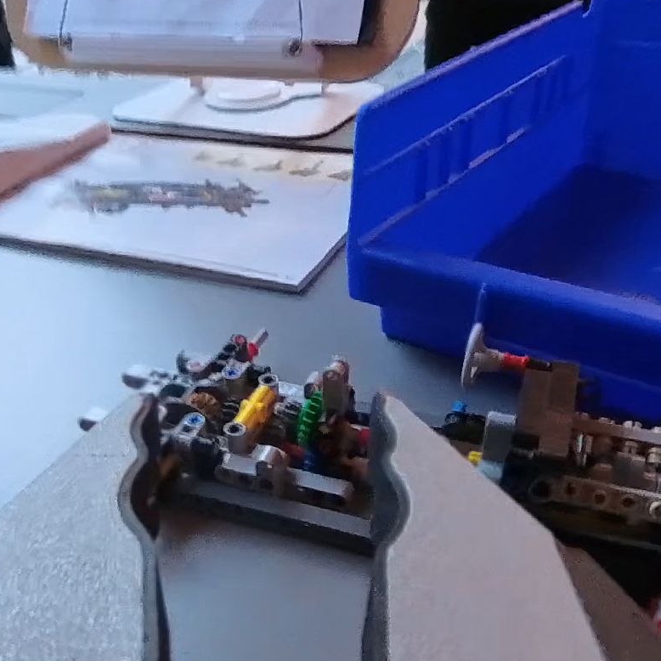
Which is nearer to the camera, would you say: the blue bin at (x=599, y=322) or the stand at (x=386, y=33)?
The blue bin
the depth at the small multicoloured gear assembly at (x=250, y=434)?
9.7 inches
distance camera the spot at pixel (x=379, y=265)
12.1 inches
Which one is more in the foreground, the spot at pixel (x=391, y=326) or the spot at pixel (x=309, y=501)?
The spot at pixel (x=309, y=501)
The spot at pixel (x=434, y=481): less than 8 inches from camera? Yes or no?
Yes
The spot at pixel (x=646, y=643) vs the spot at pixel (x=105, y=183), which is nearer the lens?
The spot at pixel (x=646, y=643)
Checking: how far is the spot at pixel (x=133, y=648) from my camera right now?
2.8 inches
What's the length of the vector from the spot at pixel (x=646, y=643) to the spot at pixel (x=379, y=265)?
9.4 inches
